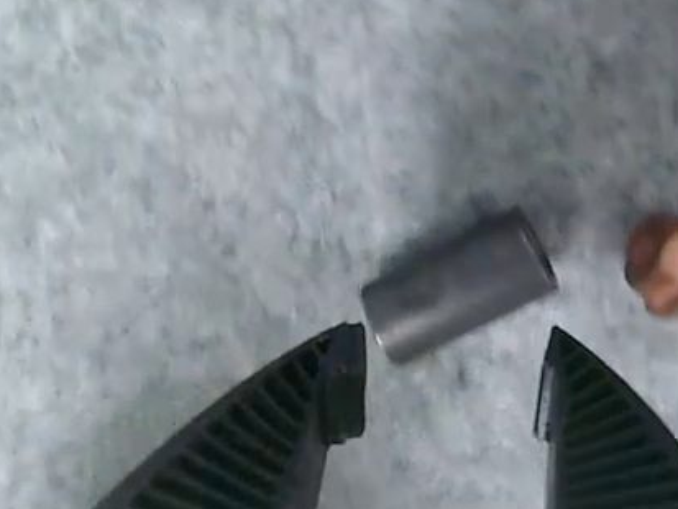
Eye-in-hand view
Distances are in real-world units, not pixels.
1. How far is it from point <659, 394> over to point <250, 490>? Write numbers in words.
ten centimetres
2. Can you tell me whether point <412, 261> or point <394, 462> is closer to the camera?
point <412, 261>
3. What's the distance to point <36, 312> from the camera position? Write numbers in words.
seventeen centimetres
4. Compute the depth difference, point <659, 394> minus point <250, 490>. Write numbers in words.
six centimetres
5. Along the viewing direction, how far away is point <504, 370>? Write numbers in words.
sixteen centimetres
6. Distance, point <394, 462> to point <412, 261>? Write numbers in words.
five centimetres
